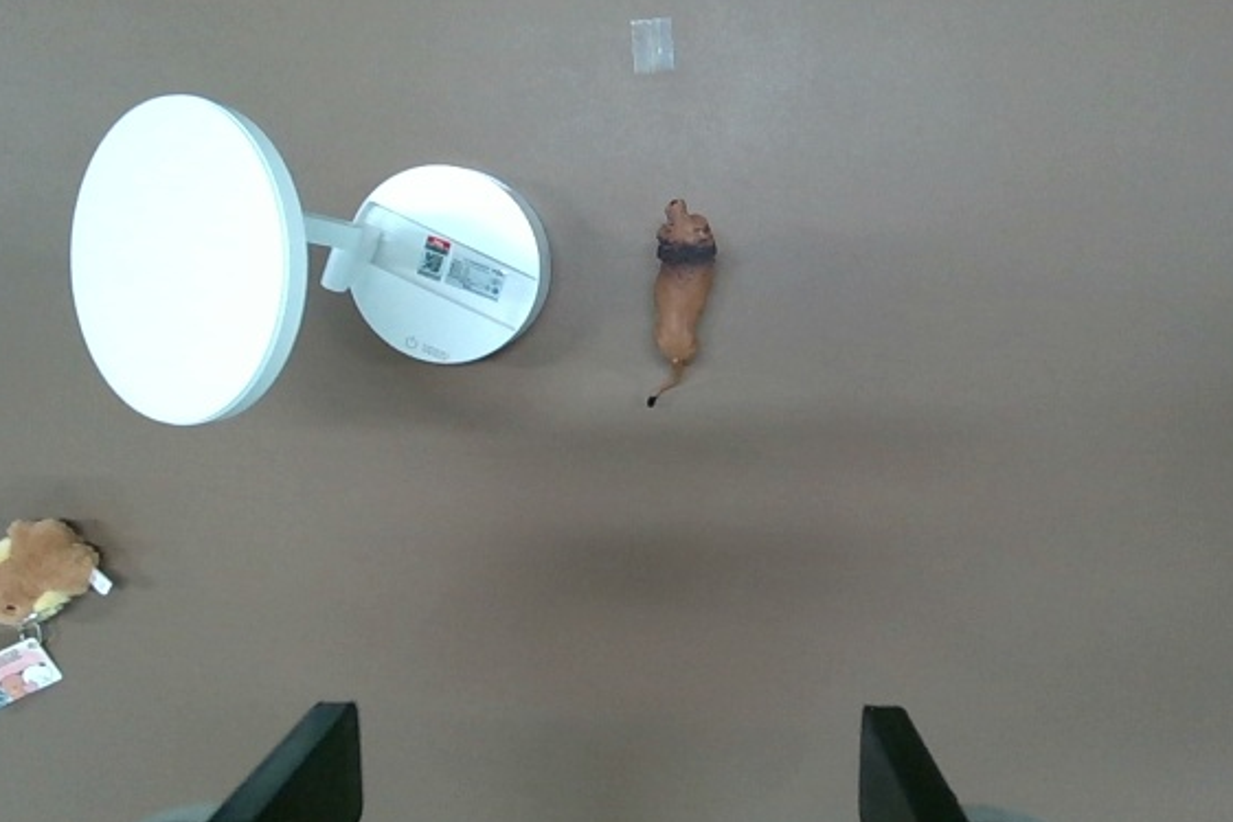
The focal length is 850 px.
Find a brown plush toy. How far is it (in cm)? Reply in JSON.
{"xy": [31, 571], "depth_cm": 55.8}
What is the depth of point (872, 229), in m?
0.522
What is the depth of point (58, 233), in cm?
54.5
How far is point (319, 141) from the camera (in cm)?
52.6
